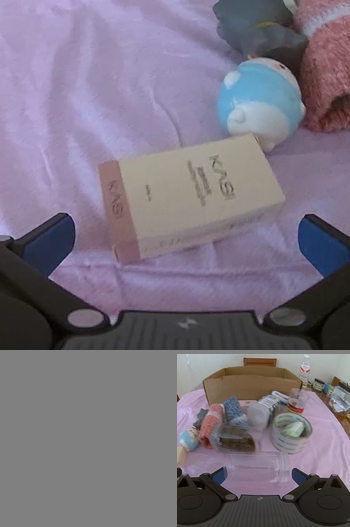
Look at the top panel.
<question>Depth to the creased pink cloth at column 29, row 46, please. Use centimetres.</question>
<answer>roughly 23.1 cm</answer>
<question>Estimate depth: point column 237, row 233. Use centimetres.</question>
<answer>roughly 15.9 cm</answer>
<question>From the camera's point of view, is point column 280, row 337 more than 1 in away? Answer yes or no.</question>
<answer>yes</answer>
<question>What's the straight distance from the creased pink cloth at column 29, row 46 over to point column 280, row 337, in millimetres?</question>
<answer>roughly 251 mm</answer>
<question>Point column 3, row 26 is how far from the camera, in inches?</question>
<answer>roughly 9.6 in</answer>
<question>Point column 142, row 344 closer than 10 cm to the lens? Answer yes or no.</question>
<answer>yes</answer>
